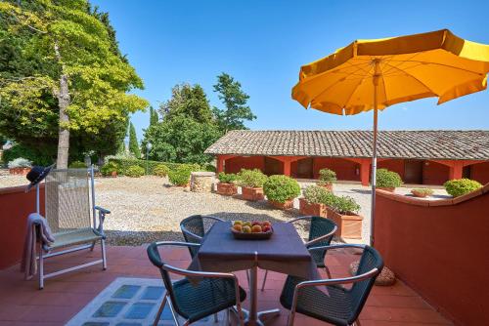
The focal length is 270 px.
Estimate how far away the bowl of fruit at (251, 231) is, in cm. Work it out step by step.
Opposite edges: (231, 230), (272, 230)
Actual size ~ 34.0 cm
Size in pixels = 272 - 231 = 41 px
Distance = focal length * actual size / size in pixels = 270 * 34.0 / 41 = 223.9 cm
